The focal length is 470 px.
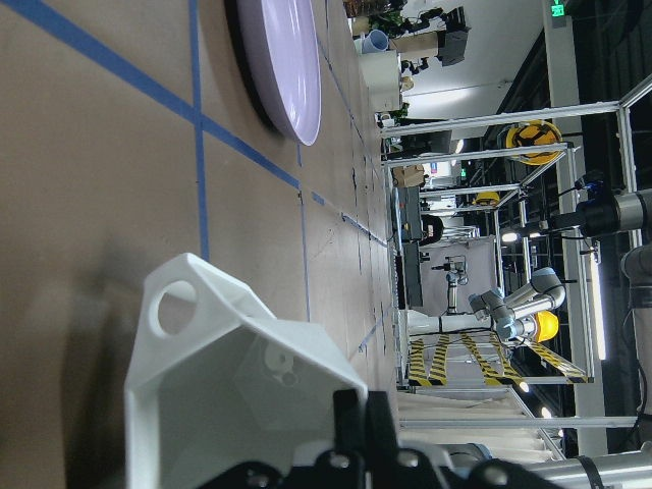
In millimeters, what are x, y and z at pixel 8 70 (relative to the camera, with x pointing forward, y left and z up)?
(140, 96, 52)

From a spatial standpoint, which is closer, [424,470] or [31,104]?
[424,470]

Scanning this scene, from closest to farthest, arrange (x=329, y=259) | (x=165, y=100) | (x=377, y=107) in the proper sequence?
(x=165, y=100)
(x=329, y=259)
(x=377, y=107)

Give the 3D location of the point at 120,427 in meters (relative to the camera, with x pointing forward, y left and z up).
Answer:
(0.179, 0.080, -0.070)

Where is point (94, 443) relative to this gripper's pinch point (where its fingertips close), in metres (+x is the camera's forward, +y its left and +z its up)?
(0.003, 0.094, -0.011)

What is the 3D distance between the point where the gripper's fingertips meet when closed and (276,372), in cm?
4.4

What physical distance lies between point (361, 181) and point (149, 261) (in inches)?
36.22

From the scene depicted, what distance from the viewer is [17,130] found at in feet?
0.47

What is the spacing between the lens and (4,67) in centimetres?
13.8

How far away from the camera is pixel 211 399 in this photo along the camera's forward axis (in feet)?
0.61

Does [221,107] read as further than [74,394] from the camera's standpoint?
Yes

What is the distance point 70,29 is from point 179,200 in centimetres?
9.1

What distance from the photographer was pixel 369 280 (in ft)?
3.72

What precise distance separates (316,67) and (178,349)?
0.41 metres

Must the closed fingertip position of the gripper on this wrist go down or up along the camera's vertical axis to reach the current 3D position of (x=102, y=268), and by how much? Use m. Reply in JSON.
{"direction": "up", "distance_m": 0.049}

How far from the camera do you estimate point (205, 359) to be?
0.17 meters

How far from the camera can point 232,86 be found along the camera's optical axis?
12.74 inches

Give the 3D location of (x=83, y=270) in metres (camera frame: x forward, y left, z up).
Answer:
(0.165, 0.087, -0.009)

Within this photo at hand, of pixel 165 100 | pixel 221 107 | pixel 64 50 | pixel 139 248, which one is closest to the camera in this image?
pixel 64 50

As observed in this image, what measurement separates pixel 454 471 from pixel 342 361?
0.221 ft

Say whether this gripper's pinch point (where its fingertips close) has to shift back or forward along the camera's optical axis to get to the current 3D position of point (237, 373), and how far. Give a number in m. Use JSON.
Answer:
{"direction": "forward", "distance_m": 0.031}

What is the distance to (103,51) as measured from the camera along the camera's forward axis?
18.6 centimetres

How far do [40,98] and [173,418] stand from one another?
0.12m

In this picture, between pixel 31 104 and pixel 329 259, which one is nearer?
pixel 31 104

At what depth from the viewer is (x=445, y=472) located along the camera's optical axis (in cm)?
11.4

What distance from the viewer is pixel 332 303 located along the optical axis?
636 mm

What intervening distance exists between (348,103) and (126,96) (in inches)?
32.46
